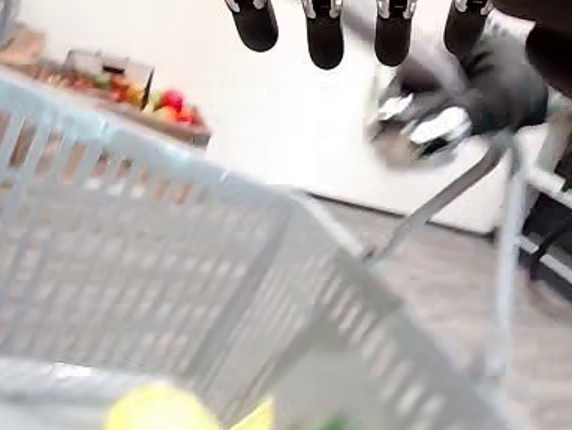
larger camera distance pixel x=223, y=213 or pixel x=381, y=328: Pixel x=223, y=213.
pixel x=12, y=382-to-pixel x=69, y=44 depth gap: 1.218 m.
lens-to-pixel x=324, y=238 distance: 0.327 m.
